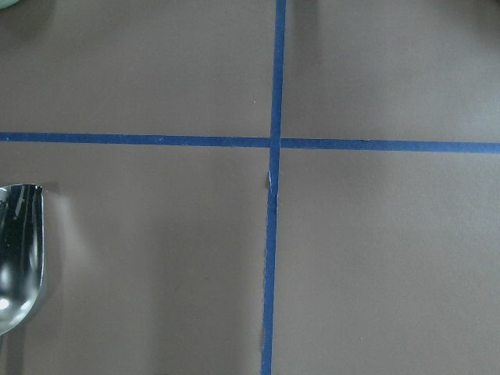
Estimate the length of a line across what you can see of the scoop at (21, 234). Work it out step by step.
True size ≈ 13.9 cm
Edges: (21, 184), (21, 322)
Size in pixels = 322 - 184 = 138 px
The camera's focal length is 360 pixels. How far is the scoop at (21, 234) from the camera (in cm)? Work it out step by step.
Distance from the camera = focal length * true size / size in pixels = 360 * 13.9 / 138 = 36.3 cm
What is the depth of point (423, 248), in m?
0.347
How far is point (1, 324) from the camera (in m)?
0.353
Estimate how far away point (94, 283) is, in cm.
37.2
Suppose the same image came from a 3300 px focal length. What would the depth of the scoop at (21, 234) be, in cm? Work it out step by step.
Distance from the camera = focal length * true size / size in pixels = 3300 * 13.9 / 138 = 332.4 cm
